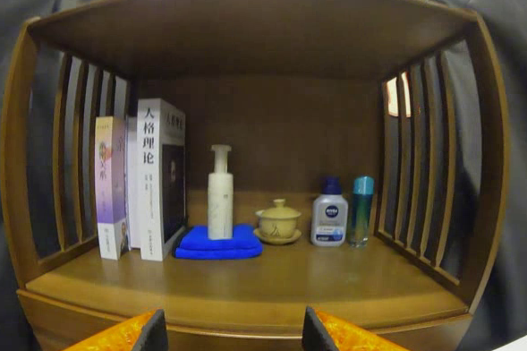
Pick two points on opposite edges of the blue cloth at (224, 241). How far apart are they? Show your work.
True size ≈ 12.0 cm
Endpoints: (179, 244), (259, 240)
Size in the image = sqrt((259 - 179)^2 + (244 - 240)^2) = 80 px
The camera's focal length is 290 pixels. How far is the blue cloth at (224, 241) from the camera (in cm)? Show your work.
Distance = focal length * true size / size in the image = 290 * 12.0 / 80 = 43.5 cm
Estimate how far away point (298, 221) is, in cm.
57.6
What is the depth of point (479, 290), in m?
0.222
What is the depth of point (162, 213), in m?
0.412
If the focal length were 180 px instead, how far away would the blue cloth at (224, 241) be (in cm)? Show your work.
Distance = focal length * true size / size in the image = 180 * 12.0 / 80 = 27.0 cm
